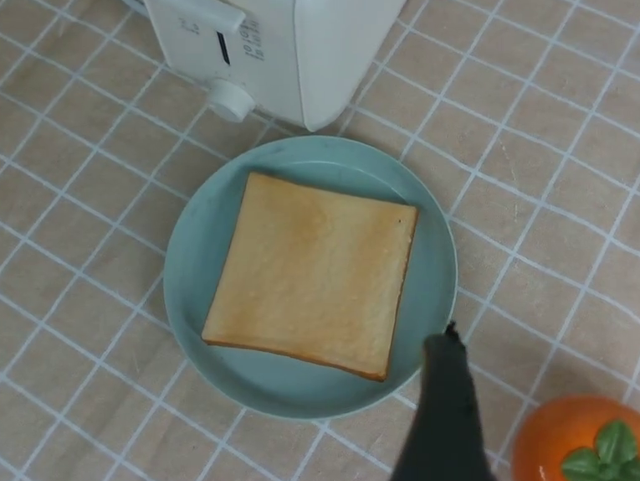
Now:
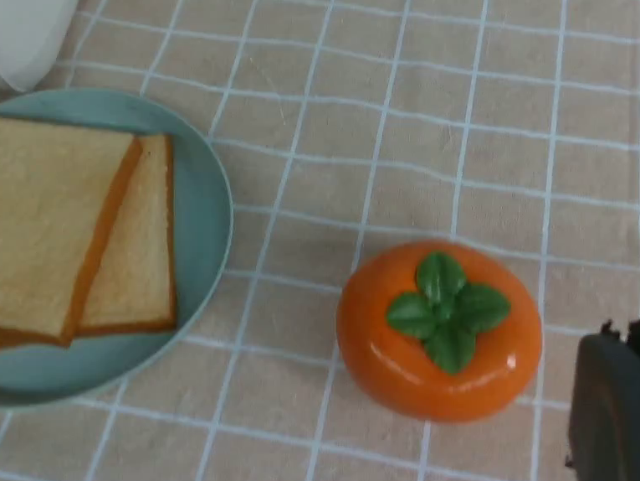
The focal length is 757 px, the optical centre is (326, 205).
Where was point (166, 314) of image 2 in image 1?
[382, 372]
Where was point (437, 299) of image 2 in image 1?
[607, 460]
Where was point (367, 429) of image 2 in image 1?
out of view
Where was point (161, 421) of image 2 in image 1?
[356, 450]
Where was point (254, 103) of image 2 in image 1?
[495, 193]
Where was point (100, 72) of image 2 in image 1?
[373, 123]
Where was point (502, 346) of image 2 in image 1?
out of view
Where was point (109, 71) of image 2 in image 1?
[380, 124]
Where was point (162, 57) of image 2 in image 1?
[427, 122]
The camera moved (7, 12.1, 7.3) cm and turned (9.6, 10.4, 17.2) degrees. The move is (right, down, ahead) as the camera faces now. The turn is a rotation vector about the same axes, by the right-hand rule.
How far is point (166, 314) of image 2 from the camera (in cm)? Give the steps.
Same point in image 1: (382, 372)
Lens distortion: small
With the camera's turn undone = (382, 372) rotated by (-9.6, -10.4, -17.2) degrees = (314, 504)
Parallax in y = 504 - 314 = 190 px
Pixels from centre = 504 - 205 = 299 px
Depth = (focal length * move down - pixels from centre * move ahead) / parallax = (757 * 12.1 - 299 * 7.3) / 190 = (9159.7 - 2182.7) / 190 = 6977 / 190 = 36.7 cm
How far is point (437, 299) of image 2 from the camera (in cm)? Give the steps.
Same point in image 1: (607, 460)
Lens distortion: small
With the camera's turn undone = (607, 460) rotated by (-9.6, -10.4, -17.2) degrees = (553, 511)
Parallax in y = 511 - 299 = 212 px
Pixels from centre = 511 - 205 = 306 px
Depth = (focal length * move down - pixels from centre * move ahead) / parallax = (757 * 12.1 - 306 * 7.3) / 212 = (9159.7 - 2233.8) / 212 = 6925.9 / 212 = 32.7 cm
